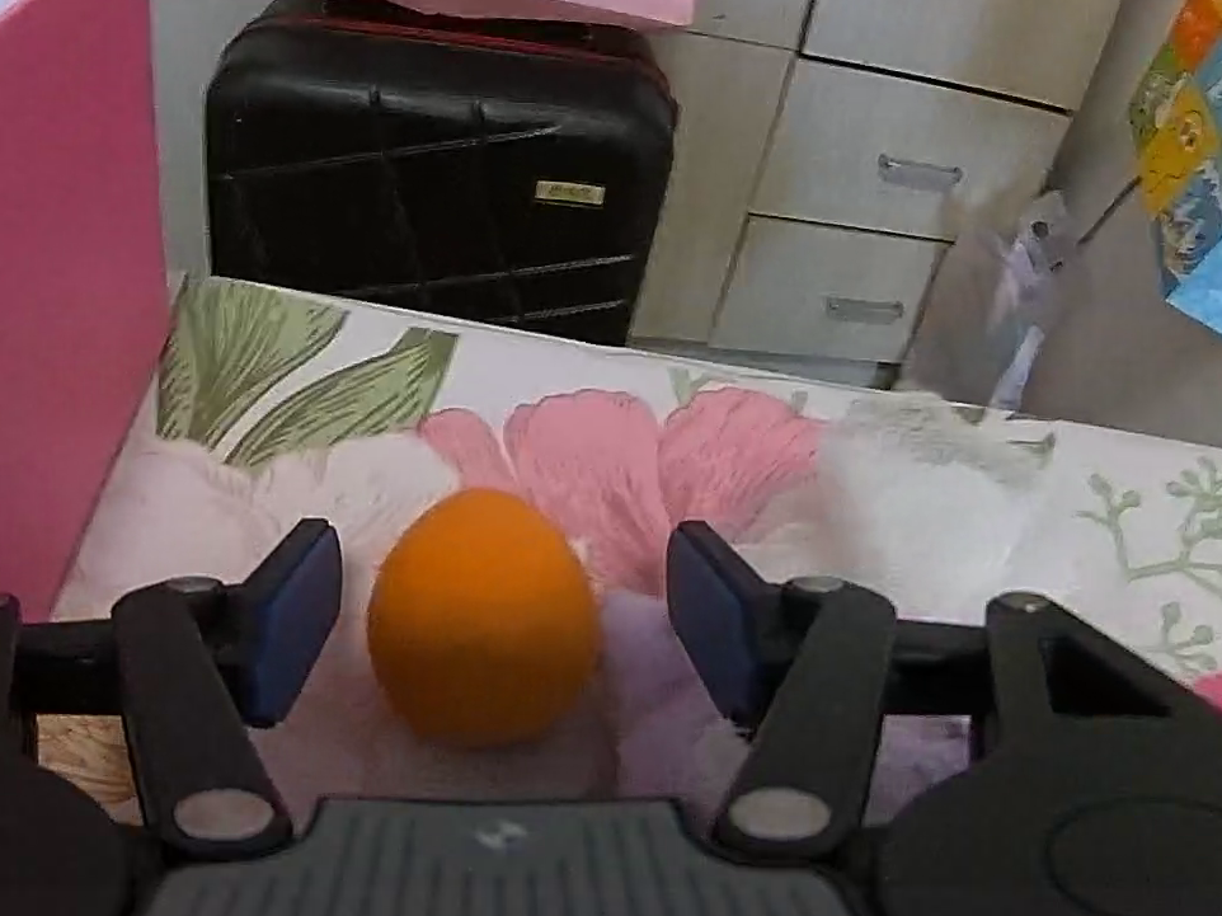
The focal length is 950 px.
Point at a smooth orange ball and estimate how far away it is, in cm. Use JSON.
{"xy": [480, 621], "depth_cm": 14.7}
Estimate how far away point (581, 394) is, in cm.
23.5
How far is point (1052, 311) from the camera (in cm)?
88.0
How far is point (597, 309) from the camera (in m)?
0.740
